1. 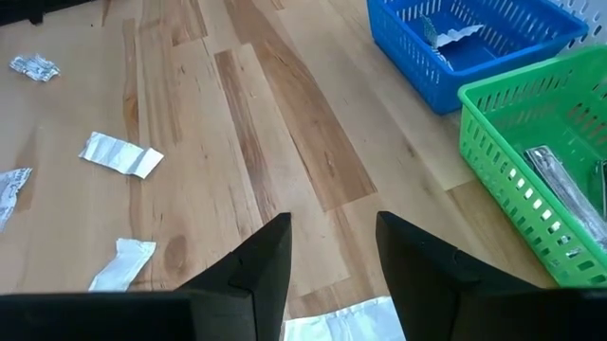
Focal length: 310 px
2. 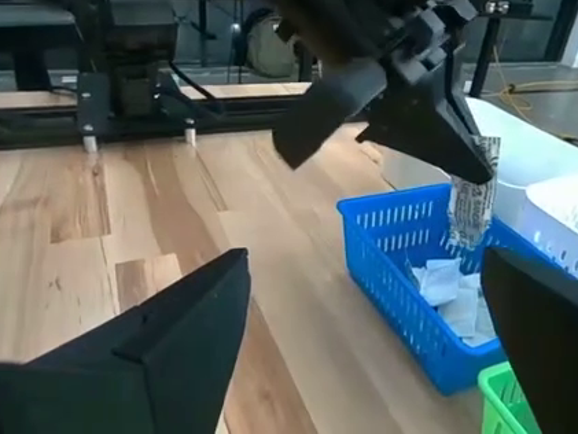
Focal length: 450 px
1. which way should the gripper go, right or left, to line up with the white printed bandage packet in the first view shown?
left
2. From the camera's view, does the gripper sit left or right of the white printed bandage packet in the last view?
left
